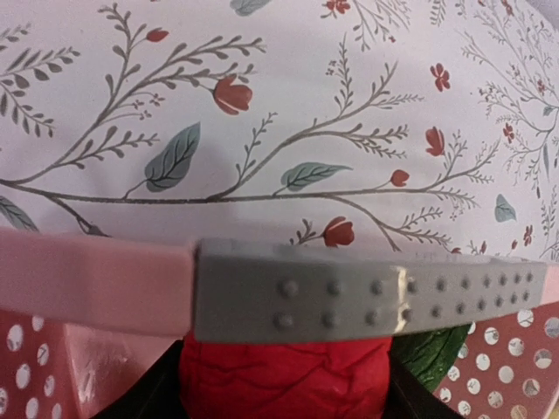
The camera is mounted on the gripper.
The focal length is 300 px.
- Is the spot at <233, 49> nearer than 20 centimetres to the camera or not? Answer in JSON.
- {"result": true}
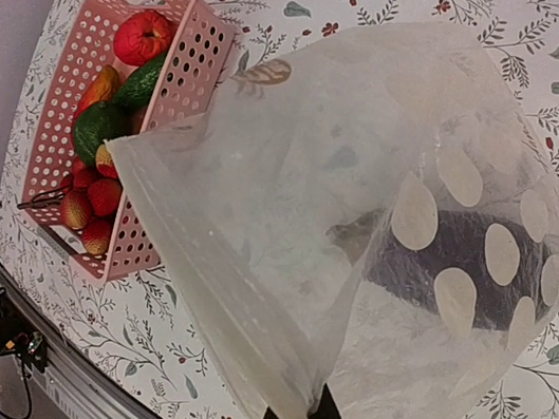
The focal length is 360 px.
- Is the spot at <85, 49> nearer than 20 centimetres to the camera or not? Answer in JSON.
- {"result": false}
